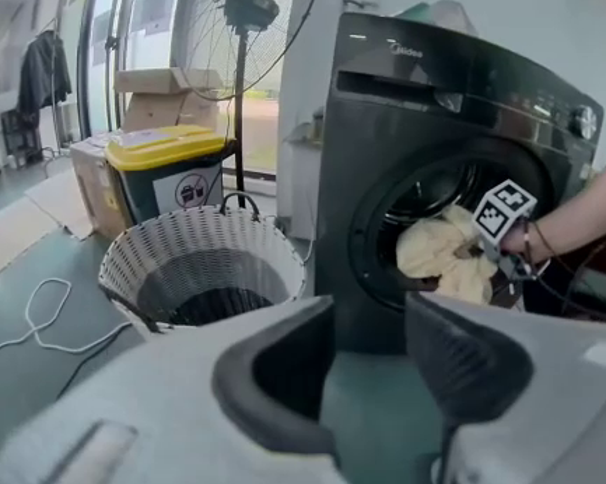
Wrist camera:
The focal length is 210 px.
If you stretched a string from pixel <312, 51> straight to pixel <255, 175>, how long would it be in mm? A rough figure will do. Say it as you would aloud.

Nine hundred twenty-three millimetres

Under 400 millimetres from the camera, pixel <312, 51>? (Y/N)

N

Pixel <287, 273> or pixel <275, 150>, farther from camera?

Pixel <275, 150>

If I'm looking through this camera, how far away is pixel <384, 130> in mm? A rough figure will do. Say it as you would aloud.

Two hundred seventy millimetres

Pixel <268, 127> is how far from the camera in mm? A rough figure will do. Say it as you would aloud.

One thousand two hundred ninety-five millimetres

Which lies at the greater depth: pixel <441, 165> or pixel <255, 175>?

Pixel <255, 175>

